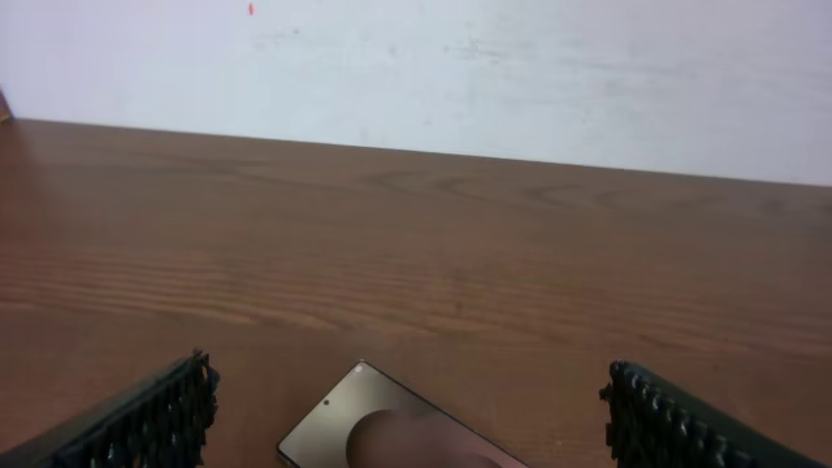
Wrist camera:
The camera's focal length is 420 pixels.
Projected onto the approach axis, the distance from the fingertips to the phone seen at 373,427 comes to 4.0 inches.
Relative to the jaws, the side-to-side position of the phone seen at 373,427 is 1.0 inches to the left.
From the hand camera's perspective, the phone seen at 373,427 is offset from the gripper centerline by 5.5 inches down.
